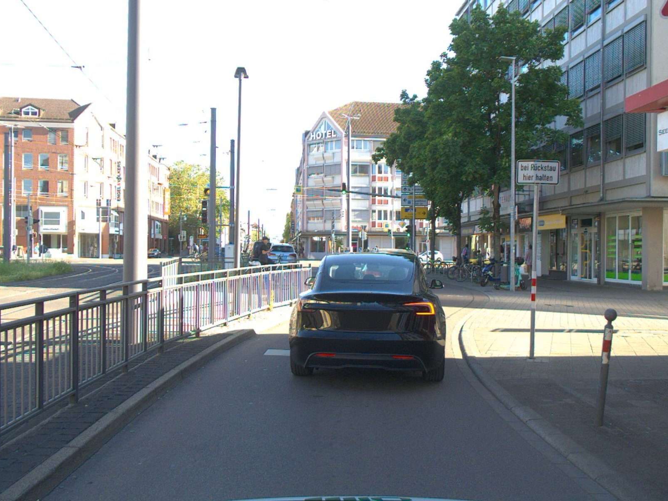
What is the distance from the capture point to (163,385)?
22.4ft

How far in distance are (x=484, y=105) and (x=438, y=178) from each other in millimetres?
3473

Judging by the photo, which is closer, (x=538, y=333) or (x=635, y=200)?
(x=538, y=333)

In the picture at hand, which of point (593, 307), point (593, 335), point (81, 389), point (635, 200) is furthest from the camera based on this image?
point (635, 200)

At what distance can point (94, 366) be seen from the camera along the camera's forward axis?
6.35 meters

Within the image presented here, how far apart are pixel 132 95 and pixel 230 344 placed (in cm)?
372

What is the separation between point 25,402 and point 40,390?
0.30 metres

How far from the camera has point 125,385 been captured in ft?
22.1

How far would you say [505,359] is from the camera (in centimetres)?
931

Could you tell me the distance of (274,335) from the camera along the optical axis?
11.5m

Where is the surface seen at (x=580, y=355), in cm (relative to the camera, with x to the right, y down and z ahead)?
(353, 144, 971)

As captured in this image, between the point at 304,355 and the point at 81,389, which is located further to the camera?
the point at 304,355

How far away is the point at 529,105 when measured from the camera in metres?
27.7

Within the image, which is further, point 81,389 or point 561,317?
point 561,317

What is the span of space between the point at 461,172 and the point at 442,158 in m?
1.40

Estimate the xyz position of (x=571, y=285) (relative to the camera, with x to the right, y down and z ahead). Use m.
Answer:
(9.99, 1.39, 28.58)

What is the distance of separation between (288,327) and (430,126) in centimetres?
2231

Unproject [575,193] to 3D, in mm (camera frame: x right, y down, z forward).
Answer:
(11548, -2569, 32389)

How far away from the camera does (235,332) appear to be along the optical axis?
1080cm

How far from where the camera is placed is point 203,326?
1040 centimetres

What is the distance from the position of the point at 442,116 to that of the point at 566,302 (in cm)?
1413

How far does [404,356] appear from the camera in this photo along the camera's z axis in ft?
23.6

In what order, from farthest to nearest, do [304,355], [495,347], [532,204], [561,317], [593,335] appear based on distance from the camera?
[532,204] → [561,317] → [593,335] → [495,347] → [304,355]
